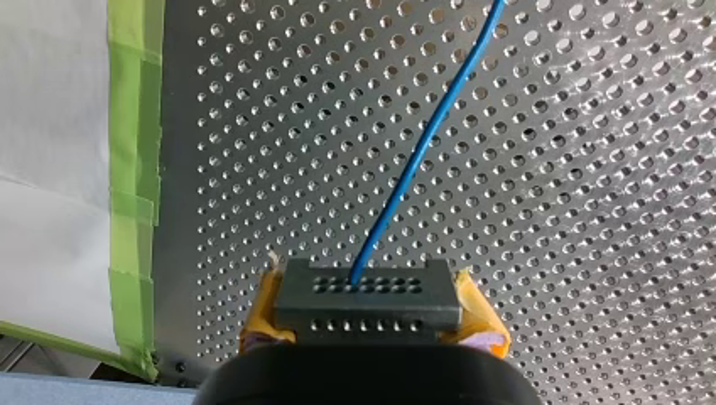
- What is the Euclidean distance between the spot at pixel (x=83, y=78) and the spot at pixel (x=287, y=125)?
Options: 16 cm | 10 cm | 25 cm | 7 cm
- 16 cm
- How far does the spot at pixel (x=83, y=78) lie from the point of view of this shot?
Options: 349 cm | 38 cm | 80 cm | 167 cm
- 38 cm
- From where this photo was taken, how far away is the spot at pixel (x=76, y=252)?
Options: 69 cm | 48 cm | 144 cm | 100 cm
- 48 cm
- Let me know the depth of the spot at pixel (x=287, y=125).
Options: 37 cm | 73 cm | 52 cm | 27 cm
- 37 cm
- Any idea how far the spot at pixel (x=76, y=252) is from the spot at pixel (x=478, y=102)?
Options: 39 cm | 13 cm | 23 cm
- 39 cm
